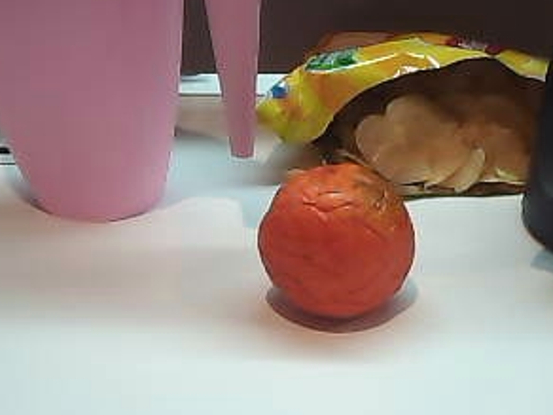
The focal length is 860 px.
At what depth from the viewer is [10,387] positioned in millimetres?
380

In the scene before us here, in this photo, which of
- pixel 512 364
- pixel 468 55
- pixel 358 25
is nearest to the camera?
pixel 512 364

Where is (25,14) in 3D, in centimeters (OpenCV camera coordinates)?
(-12.9, -9.8, 46.2)

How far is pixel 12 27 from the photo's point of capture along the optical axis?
0.470 metres

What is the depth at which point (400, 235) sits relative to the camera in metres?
0.395

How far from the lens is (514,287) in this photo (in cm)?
43.5

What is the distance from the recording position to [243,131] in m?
0.472

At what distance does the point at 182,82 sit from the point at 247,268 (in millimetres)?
344

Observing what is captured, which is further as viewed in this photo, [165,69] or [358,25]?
[358,25]

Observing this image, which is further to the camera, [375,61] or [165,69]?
[375,61]

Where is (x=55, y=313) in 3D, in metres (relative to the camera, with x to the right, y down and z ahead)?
(-0.111, 0.054, 0.436)

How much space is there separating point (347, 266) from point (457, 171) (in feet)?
0.605

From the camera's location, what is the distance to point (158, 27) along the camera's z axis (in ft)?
1.582

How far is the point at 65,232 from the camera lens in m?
0.520

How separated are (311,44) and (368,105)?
0.141 m

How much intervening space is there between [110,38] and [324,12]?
24.8 centimetres

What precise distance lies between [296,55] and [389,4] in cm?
8.3

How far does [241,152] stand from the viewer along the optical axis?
18.91 inches

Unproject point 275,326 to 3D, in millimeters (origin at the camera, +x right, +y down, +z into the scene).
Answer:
(-1, 57, 412)

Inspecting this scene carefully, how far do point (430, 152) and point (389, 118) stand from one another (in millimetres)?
35

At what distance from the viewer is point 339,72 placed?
1.818 ft

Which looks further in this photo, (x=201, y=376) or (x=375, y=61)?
(x=375, y=61)

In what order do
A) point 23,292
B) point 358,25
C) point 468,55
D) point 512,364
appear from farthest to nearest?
point 358,25
point 468,55
point 23,292
point 512,364
